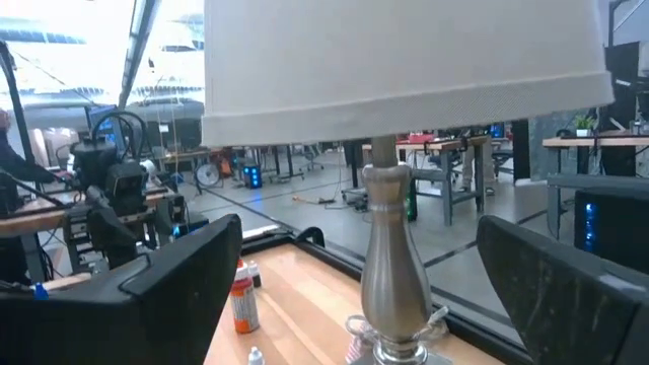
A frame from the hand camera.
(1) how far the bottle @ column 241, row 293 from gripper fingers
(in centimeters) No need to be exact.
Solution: 41 centimeters
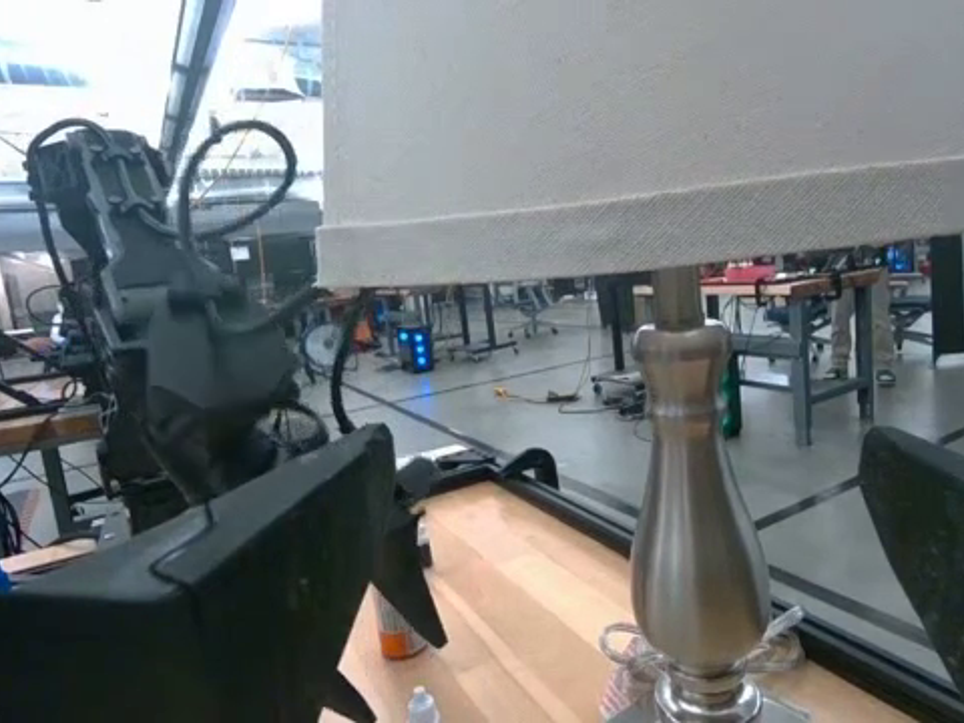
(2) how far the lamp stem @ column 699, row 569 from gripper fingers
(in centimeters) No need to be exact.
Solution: 17 centimeters
